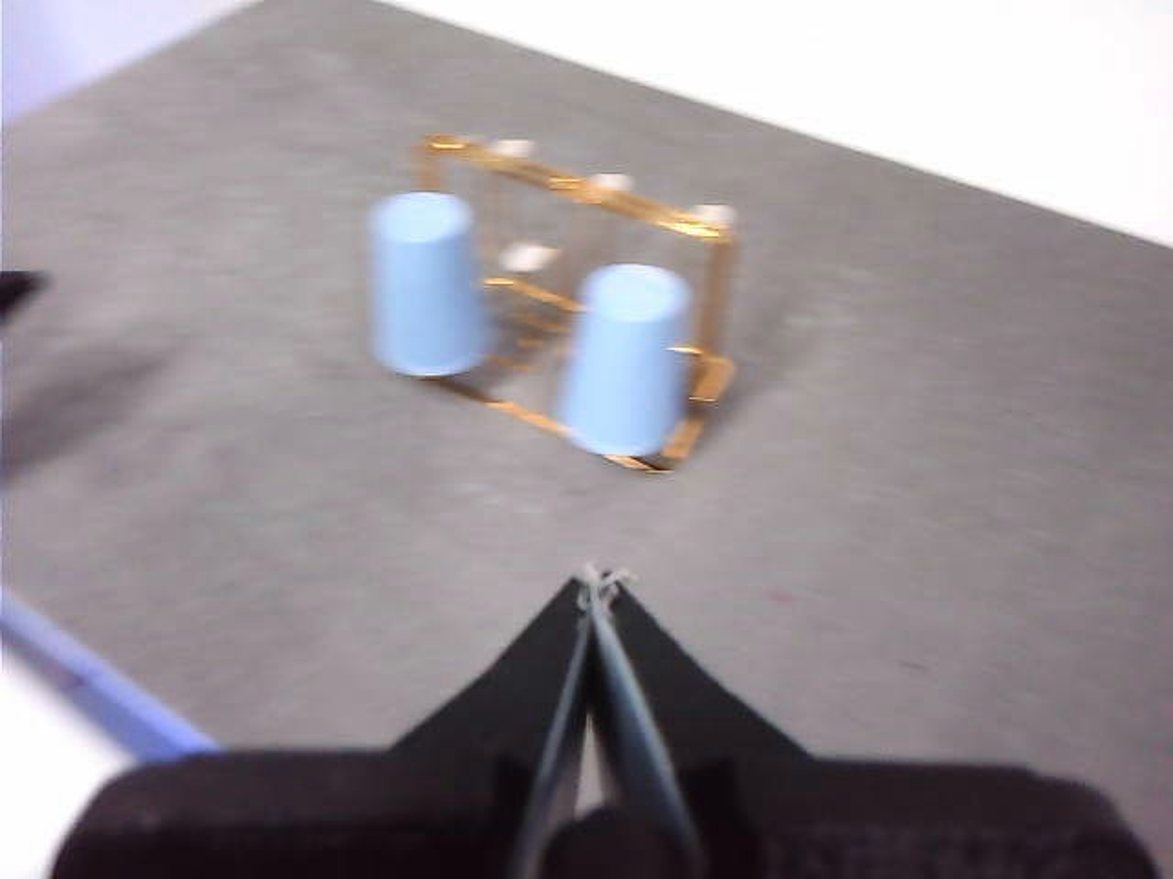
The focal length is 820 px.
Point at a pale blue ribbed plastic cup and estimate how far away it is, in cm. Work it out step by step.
Position in the image: (429, 312)
Endpoints: (429, 192), (433, 374)
Size in the image = sqrt((433 - 429)**2 + (374 - 192)**2) = 182 px
Physical size ~ 12.1 cm
Distance from the camera = focal length * physical size / size in the image = 820 * 12.1 / 182 = 54.5 cm
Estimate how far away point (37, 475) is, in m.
0.572
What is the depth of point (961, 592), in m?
0.539
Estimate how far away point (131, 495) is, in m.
0.565
